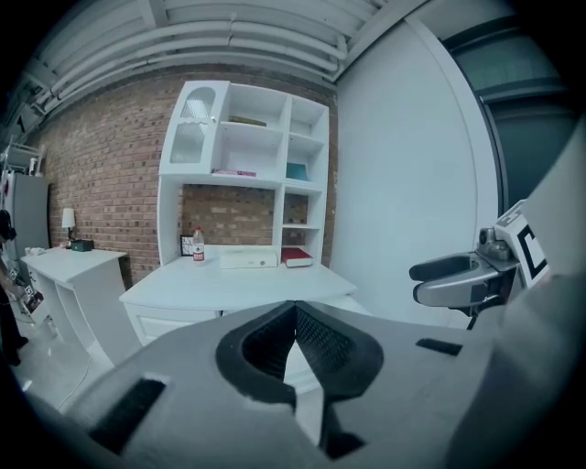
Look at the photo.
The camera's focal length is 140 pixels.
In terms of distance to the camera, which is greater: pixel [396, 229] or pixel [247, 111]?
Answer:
pixel [247, 111]
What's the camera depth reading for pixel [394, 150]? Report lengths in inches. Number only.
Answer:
27.2
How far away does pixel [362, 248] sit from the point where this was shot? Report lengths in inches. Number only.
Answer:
38.8
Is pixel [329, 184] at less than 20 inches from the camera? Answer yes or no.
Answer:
no
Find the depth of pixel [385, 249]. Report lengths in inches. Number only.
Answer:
31.6
